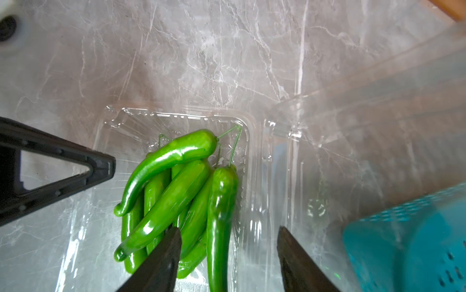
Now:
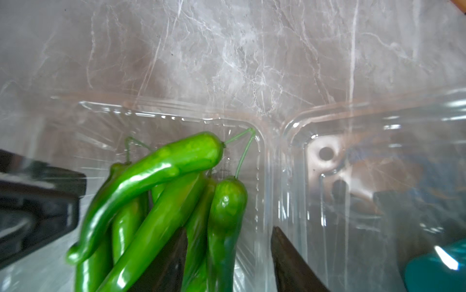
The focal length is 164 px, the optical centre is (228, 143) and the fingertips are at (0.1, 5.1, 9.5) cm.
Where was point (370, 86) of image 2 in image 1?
[318, 74]
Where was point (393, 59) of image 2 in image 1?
[340, 47]
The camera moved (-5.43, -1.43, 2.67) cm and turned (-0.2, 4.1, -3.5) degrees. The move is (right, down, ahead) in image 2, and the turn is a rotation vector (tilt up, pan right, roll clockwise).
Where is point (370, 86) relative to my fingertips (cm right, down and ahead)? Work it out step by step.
In image 1: (318, 74)
Lens distortion: small
Corrected for the turn = (318, 74) rotated by (0.2, -4.1, 3.5) degrees = (307, 81)
Disparity in x = 307 − 370 = -63 px
Pixels from centre = 307 − 228 = 79 px
Depth = (focal length × move right − pixels from centre × move ahead) / disparity = (164 × (-5.43) − 79 × 2.67) / (-63) = (-890.52 − 210.93) / (-63) = -1101.45 / (-63) = 17.5 cm
Right of the camera ≈ 15.3 cm
Down from the camera ≈ -5.7 cm
From the fingertips = (right, down, depth) − fingertips = (15.3, -5.7, 17.5) − (0.1, 5.1, 9.5) = (15.2, -10.8, 8.0) cm
Is that point where the fingertips would close? no
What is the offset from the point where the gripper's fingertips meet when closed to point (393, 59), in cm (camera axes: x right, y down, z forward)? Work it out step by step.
In image 1: (340, 47)
Lens distortion: small
Corrected for the turn = (340, 47) rotated by (0.2, -4.1, 3.5) degrees = (329, 57)
Disparity in x = 329 − 393 = -64 px
Pixels from centre = 329 − 228 = 101 px
Depth = (focal length × move right − pixels from centre × move ahead) / disparity = (164 × (-5.43) − 101 × 2.67) / (-64) = (-890.52 − 269.67) / (-64) = -1160.19 / (-64) = 18.1 cm
Right of the camera ≈ 18.4 cm
Down from the camera ≈ -8.7 cm
From the fingertips = (right, down, depth) − fingertips = (18.4, -8.7, 18.1) − (0.1, 5.1, 9.5) = (18.3, -13.8, 8.6) cm
Is that point where the fingertips would close? no
